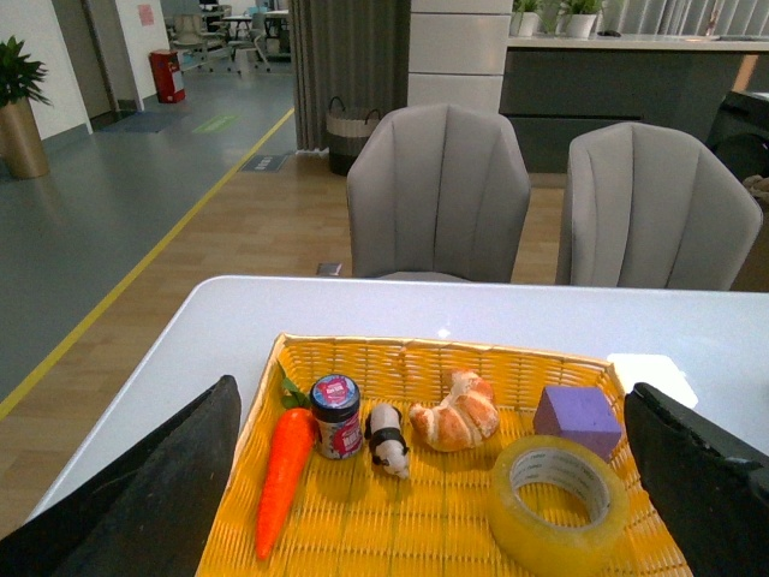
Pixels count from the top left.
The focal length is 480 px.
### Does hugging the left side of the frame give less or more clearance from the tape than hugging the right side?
more

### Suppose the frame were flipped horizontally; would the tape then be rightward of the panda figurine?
no

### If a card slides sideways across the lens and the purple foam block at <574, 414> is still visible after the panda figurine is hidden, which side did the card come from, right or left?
left

